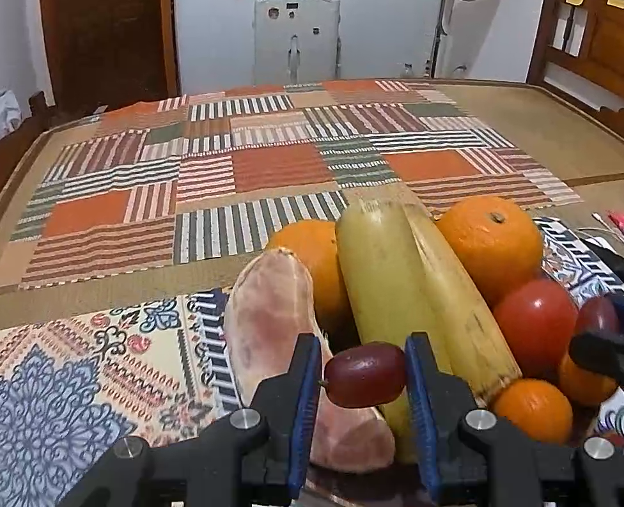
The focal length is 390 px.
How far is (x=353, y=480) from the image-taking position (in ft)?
0.453

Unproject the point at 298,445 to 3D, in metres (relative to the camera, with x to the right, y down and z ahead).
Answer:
(-0.004, 0.041, 0.077)

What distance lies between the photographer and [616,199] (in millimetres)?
696

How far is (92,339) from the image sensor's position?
0.730 ft

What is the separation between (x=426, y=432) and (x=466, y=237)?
141mm

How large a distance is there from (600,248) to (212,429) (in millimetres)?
509

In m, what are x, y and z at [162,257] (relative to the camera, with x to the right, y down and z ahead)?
(-0.224, 0.007, 0.557)

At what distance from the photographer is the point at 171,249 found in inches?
22.55

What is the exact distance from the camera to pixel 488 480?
0.194 ft

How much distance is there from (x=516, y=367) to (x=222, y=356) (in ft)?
0.506

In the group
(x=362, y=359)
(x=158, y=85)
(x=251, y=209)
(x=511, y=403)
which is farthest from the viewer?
(x=158, y=85)

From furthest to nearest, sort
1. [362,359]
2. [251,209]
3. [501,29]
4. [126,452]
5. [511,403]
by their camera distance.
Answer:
[501,29], [251,209], [511,403], [362,359], [126,452]

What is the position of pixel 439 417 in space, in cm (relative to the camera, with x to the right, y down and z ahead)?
(2.7, 3.6, 7.8)

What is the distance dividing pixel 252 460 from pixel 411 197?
0.641 metres

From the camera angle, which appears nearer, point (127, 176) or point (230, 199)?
point (230, 199)

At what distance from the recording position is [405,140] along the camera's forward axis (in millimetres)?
848

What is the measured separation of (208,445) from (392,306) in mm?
95

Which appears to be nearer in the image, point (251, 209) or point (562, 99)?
point (251, 209)

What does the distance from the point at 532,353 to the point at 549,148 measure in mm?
936

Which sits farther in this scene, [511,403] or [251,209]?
[251,209]

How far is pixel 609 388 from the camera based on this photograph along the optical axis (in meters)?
0.133

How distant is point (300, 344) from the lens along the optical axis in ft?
0.376

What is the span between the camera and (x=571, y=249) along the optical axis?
10.73 inches
